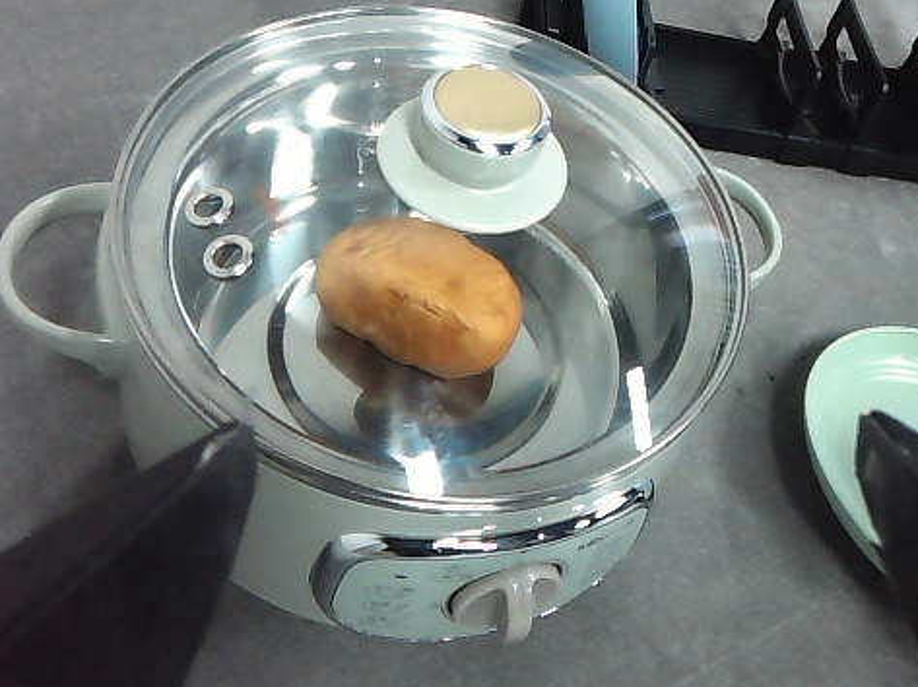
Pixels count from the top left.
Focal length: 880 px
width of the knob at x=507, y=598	3.8cm
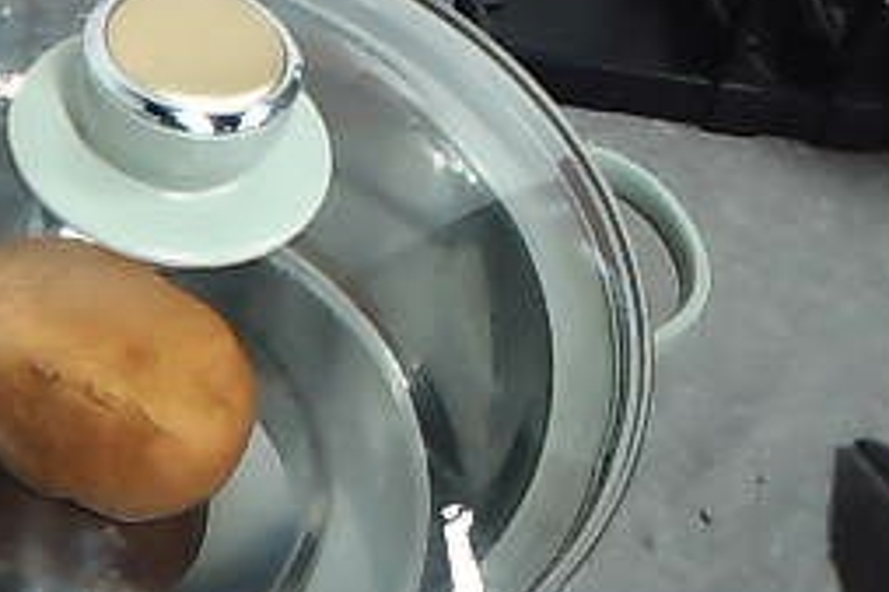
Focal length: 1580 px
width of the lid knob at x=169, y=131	6.0cm
